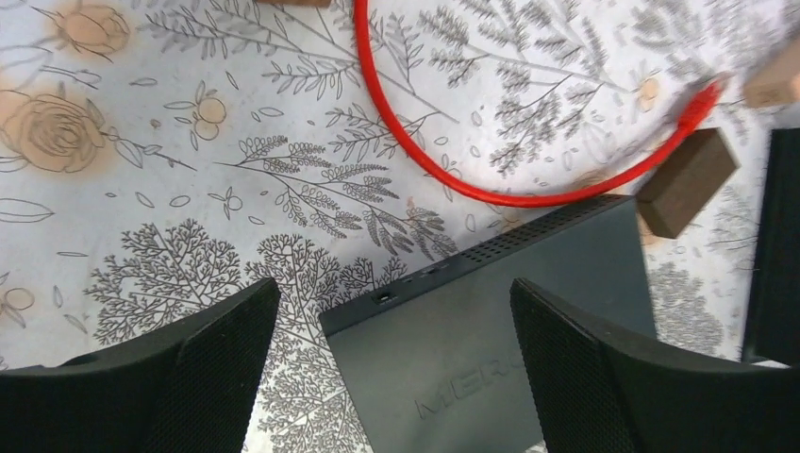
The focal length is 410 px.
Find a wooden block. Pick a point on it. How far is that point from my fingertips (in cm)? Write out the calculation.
Where the fingertips would meet: pixel (396, 282), depth ≈ 14.9 cm
Wooden block: pixel (690, 176), depth ≈ 21.7 cm
Ahead = object depth − fingertip depth = 21.7 − 14.9 = 6.8 cm
Right of the fingertips ≈ 15.8 cm
Down from the fingertips ≈ -4.8 cm
Total distance = √(ahead² + right² + down²) = √(6.8² + 15.8² + (-4.8)²) = 17.9 cm
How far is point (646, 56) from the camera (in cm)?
21.5
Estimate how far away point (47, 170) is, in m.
0.143
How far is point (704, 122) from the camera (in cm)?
23.4
